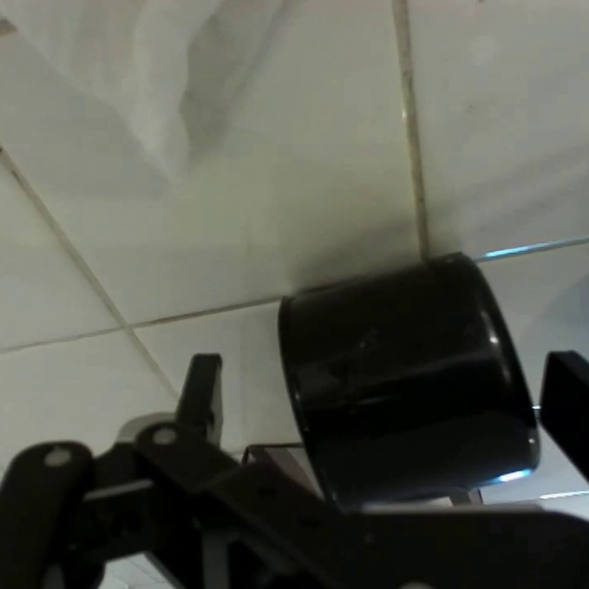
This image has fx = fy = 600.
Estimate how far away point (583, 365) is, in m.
0.14
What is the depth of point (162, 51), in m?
0.13
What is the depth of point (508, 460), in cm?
15.8
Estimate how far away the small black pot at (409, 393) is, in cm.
15.3
